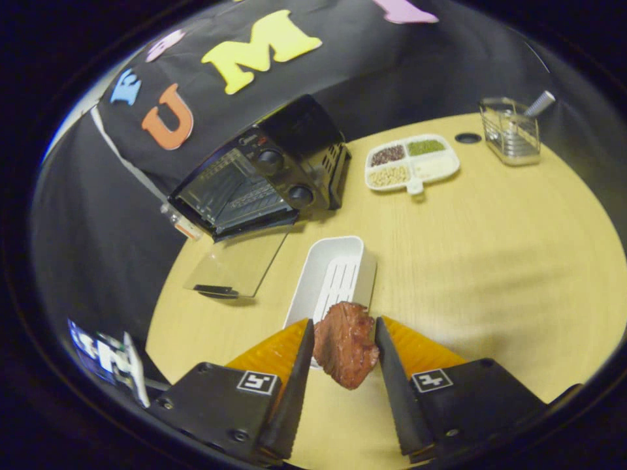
How far is the black toaster oven at <260, 172> from the white tray at <335, 278>, in cm? 19.2
How far is pixel <315, 167> from the wooden bench at <509, 260>, in cm? 29.8
How far is the square coded marker at <257, 383> from pixel <200, 148>, in cm? 88.9
How far is pixel <428, 124> from pixel <457, 277>, in cm? 45.3
How far is pixel <415, 100> from pixel <393, 220>, in cm? 46.8
Find out if the black toaster oven at <260, 172> is farther than 40 cm from the camera
Yes or no? no
